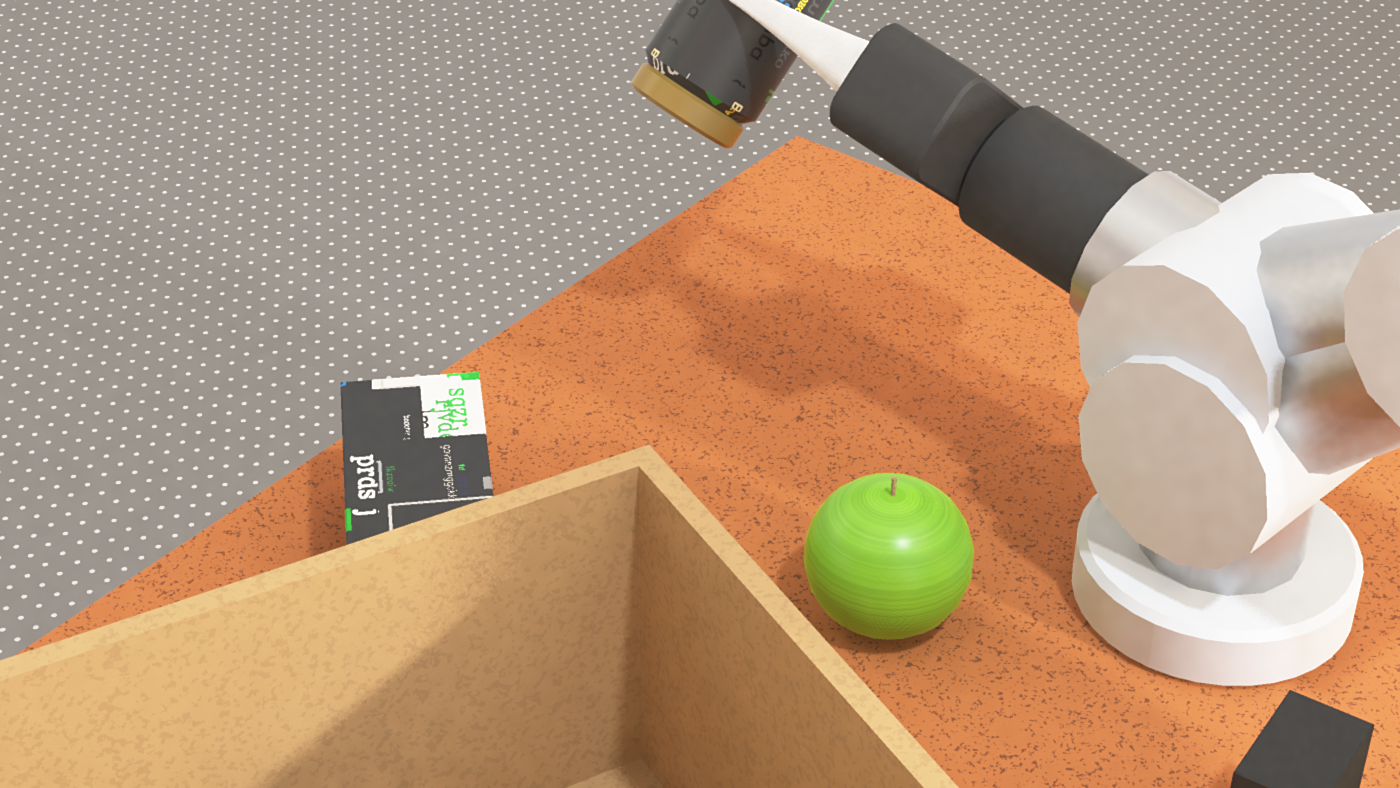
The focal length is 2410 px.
**Give me the range from the camera to the jar at 717,65. Answer in centimetres. Number only.**
121.8

**Give me the range from the camera to the spot at 597,689. Answer in centimetres. Number only.**
104.9

**Give me the range from the camera to the spot at 1339,567. Answer in centimetres. Number only.**
115.1

**Give me the range from the camera to the spot at 1203,413. Answer in centimetres. Number only.**
106.0

**Give me the range from the camera to the spot at 764,679. Answer in centimetres. Number only.**
93.9

**Give me the range from the camera to the spot at 1217,594. Answer in centimetres. Number only.**
113.4

**Tell me how far into the scene the spot at 421,364 sits, measured from the camera. Answer in centimetres. Number only.**
254.4

**depth of the spot at 874,100
Answer in centimetres. Number only.**
112.1

